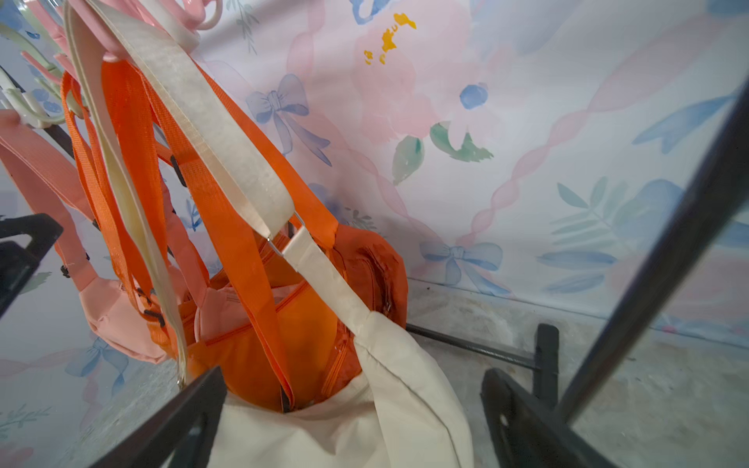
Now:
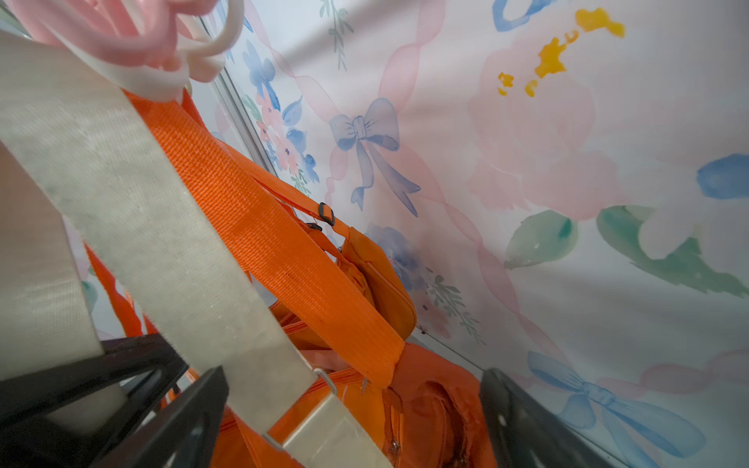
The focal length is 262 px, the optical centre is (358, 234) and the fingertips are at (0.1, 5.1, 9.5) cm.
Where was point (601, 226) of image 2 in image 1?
[432, 138]
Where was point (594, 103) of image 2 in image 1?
[413, 65]
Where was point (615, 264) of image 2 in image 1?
[443, 159]
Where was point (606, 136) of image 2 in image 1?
[422, 84]
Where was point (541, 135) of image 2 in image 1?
[393, 87]
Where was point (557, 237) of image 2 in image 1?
[415, 153]
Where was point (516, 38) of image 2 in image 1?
[369, 28]
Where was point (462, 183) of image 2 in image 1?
[356, 130]
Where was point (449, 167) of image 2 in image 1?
[347, 120]
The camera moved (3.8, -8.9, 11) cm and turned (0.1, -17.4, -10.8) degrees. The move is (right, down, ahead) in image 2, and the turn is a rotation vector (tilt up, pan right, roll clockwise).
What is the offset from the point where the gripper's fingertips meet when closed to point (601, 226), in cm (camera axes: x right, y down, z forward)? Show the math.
Match in image 1: (432, 138)
Lens distortion: small, but non-square pixels can throw off triangulation
Depth by eye ≈ 21.3 cm
Right of the camera ≈ 19.9 cm
Down from the camera ≈ -0.6 cm
Offset = (right, down, depth) − fingertips = (19.9, -0.6, 21.3) − (0.1, 5.1, 9.5) = (19.8, -5.7, 11.8) cm
Would closing now pinch that exact spot? no
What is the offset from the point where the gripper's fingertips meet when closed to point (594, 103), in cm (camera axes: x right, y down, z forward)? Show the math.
Match in image 1: (413, 65)
Lens distortion: small, but non-square pixels can throw off triangulation
Depth by eye ≈ 18.1 cm
Right of the camera ≈ 16.4 cm
Down from the camera ≈ -8.4 cm
Offset = (right, down, depth) − fingertips = (16.4, -8.4, 18.1) − (0.1, 5.1, 9.5) = (16.3, -13.5, 8.6) cm
Would closing now pinch that exact spot? no
